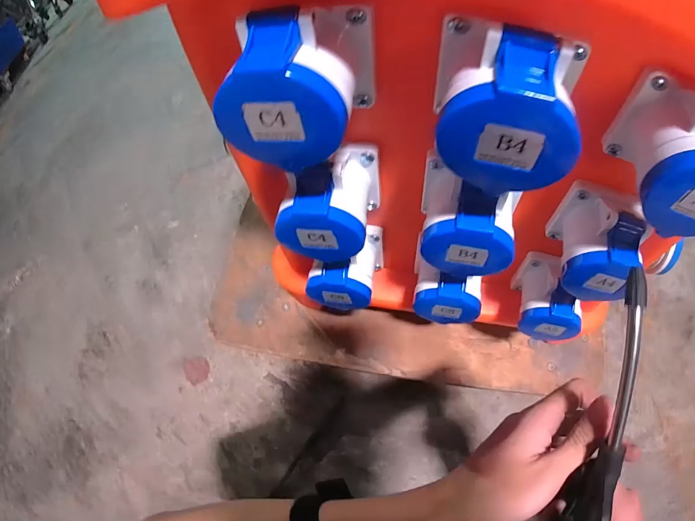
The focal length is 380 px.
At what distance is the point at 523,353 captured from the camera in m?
0.461

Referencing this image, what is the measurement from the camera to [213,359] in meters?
0.634

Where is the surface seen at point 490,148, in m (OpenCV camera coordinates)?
(0.061, -0.051, 0.154)

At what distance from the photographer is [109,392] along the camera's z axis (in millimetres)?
622

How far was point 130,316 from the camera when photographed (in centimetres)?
69.2

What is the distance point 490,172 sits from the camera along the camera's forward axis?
0.555 ft

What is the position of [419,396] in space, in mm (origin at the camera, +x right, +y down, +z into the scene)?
(114, 220, 573)

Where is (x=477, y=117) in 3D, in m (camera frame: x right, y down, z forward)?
(0.051, -0.060, 0.140)

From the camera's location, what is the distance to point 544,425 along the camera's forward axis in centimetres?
17.7

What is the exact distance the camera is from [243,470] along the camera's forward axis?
0.536 meters

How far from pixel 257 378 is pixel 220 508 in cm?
40.6

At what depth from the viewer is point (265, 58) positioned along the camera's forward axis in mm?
142

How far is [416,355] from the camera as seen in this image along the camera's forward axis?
0.481 m

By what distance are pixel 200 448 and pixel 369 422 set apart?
0.995 feet

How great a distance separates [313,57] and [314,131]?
1.41 inches
